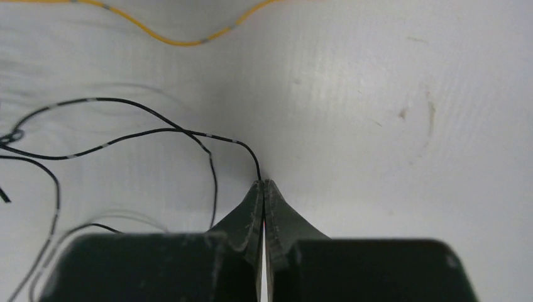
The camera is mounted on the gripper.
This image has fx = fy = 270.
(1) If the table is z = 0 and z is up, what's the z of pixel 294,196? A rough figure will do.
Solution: 0 centimeters
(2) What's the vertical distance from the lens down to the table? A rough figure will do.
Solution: 13 centimeters
